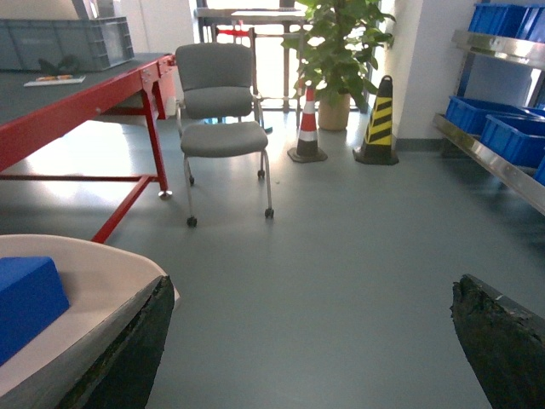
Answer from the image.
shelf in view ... True
